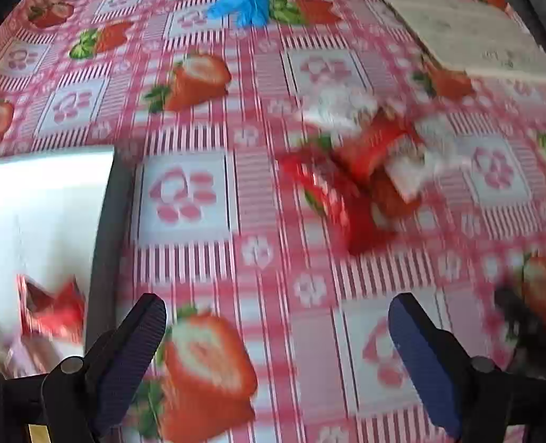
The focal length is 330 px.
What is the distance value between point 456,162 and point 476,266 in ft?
0.256

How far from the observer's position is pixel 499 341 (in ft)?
0.565

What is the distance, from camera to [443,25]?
0.313m

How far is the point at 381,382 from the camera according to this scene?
16.8cm

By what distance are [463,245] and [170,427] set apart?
0.225 metres

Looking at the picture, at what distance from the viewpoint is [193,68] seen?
27.8cm

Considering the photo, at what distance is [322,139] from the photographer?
24.1cm

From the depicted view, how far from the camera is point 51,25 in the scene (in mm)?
342

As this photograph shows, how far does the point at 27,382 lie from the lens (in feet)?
0.203

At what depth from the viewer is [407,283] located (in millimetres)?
193

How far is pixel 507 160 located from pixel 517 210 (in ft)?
0.170

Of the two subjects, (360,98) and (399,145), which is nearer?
(399,145)

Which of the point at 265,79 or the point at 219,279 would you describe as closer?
the point at 219,279

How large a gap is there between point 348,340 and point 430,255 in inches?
3.15

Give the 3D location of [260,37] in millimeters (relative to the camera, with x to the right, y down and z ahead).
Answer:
(-13, -192, 301)

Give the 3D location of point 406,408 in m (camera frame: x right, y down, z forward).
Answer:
(0.079, 0.112, 0.159)

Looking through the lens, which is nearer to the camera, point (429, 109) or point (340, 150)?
point (340, 150)

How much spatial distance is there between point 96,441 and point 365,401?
0.157 metres

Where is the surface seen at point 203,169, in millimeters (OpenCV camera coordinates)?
(-50, -37, 229)

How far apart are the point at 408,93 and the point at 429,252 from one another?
155 millimetres

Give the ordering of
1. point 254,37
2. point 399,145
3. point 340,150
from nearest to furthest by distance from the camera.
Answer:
1. point 399,145
2. point 340,150
3. point 254,37

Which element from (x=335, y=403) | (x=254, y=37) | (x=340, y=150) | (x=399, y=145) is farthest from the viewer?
(x=254, y=37)

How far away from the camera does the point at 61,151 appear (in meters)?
0.199
